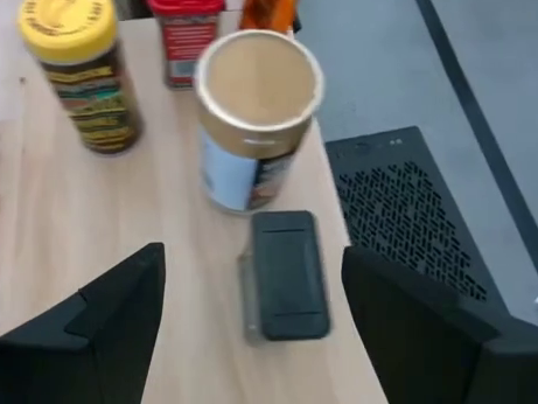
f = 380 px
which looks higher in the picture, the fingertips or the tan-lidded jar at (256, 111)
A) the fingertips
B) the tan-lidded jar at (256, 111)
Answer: B
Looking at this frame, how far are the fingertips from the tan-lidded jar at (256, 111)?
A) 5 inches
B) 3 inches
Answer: B
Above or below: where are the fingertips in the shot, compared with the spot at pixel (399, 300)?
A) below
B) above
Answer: B
